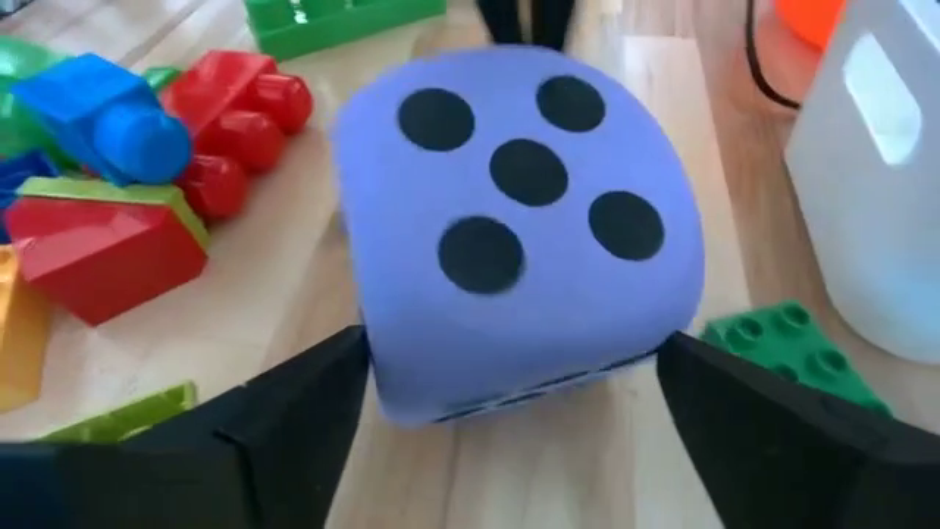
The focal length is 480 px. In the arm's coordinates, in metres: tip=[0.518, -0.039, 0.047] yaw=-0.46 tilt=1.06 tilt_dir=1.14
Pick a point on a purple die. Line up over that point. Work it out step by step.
Purple die: at (520, 210)
Going straight down, the gripper lands at: (517, 347)
Gap right in the image ≈ 0.001 m
Gap up in the image ≈ 0.015 m
Image right, in the arm's axes = (cos(yaw), sin(yaw)) = (cos(-0.46), sin(-0.46)) = (0.896, -0.444)
Image up, in the arm's axes = (-sin(yaw), cos(yaw)) = (0.444, 0.896)
Move = gap right × image right + gap up × image up = 0.001 × (0.896, -0.444) + 0.015 × (0.444, 0.896) = (0.008, 0.013) m
Target = tip + move = (0.518, -0.039) + (0.008, 0.013) = (0.526, -0.026) m
Distance to move = √(0.008² + 0.013²) = 0.015 m
Lined up before moving (within 0.02 m)? 0.015 < 0.02, so yes
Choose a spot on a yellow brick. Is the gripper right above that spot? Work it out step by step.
Yellow brick: at (24, 303)
Going straight down, the gripper lands at: (517, 347)
Gap right in the image ≈ -0.178 m
Gap up in the image ≈ 0.046 m
Image right, in the arm's axes = (cos(yaw), sin(yaw)) = (cos(-0.46), sin(-0.46)) = (0.896, -0.444)
Image up, in the arm's axes = (-sin(yaw), cos(yaw)) = (0.444, 0.896)
Move = gap right × image right + gap up × image up = -0.178 × (0.896, -0.444) + 0.046 × (0.444, 0.896) = (-0.139, 0.120) m
Target = tip + move = (0.518, -0.039) + (-0.139, 0.120) = (0.379, 0.081) m
Distance to move = √((-0.139)² + 0.120²) = 0.184 m
Lined up (within 0.02 m)? 0.184 ≥ 0.02, so no
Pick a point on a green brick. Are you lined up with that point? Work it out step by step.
Green brick: at (771, 335)
Going straight down, the gripper lands at: (517, 347)
Gap right in the image ≈ 0.081 m
Gap up in the image ≈ 0.023 m
Image right, in the arm's axes = (cos(yaw), sin(yaw)) = (cos(-0.46), sin(-0.46)) = (0.896, -0.444)
Image up, in the arm's axes = (-sin(yaw), cos(yaw)) = (0.444, 0.896)
Move = gap right × image right + gap up × image up = 0.081 × (0.896, -0.444) + 0.023 × (0.444, 0.896) = (0.083, -0.015) m
Target = tip + move = (0.518, -0.039) + (0.083, -0.015) = (0.601, -0.054) m
Distance to move = √(0.083² + (-0.015)²) = 0.084 m
Lined up (within 0.02 m)? 0.084 ≥ 0.02, so no
